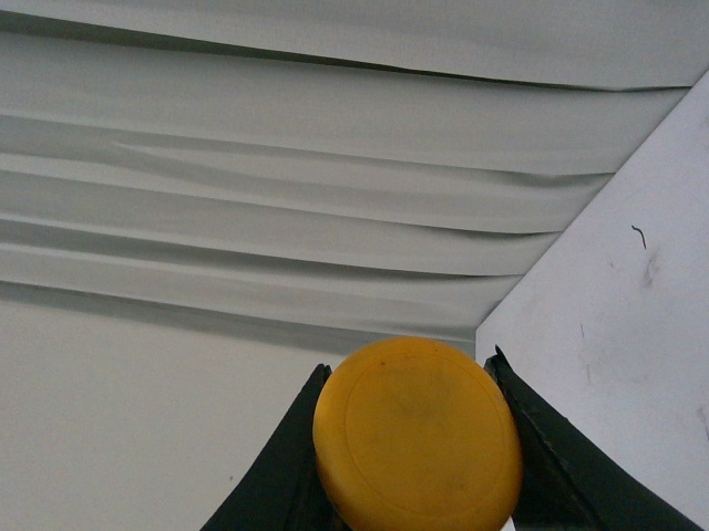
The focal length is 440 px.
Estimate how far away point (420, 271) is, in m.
0.66
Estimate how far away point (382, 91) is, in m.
0.36
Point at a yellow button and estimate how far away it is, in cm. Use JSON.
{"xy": [414, 434], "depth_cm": 7.2}
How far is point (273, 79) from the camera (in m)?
0.35
